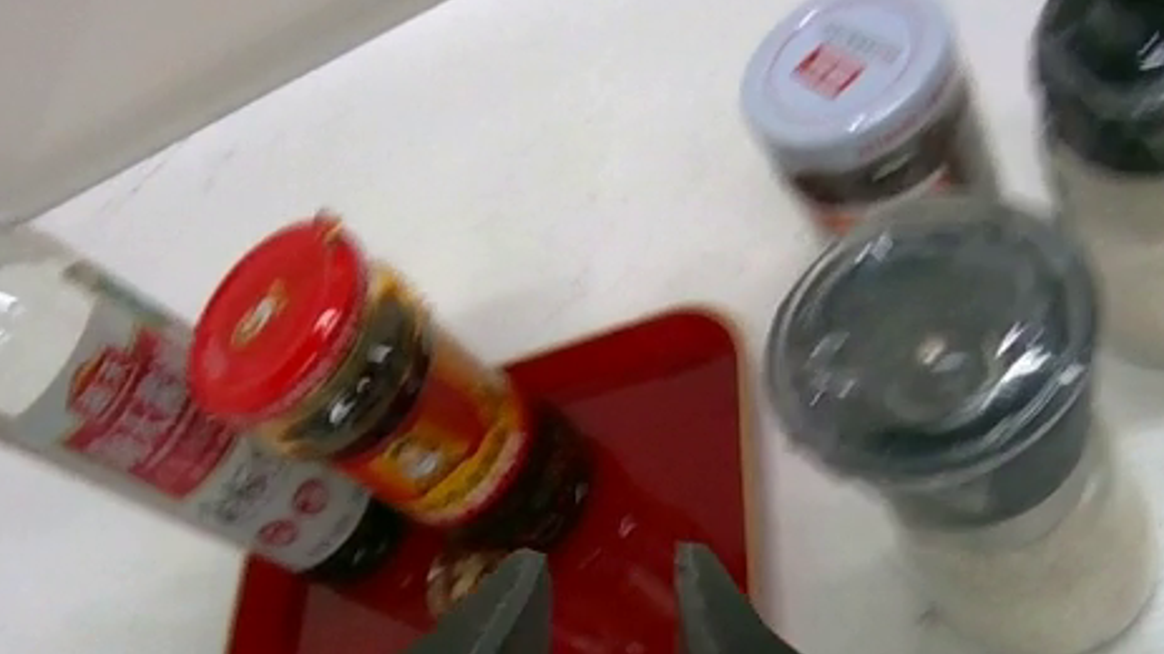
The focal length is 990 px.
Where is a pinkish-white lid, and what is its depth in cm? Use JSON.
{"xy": [848, 74], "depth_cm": 27.4}
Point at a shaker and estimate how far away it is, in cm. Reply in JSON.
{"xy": [931, 350], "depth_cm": 18.2}
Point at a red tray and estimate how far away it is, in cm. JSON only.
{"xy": [652, 388], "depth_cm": 38.2}
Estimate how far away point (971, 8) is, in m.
0.39
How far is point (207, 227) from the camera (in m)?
0.62
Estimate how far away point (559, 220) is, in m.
0.46
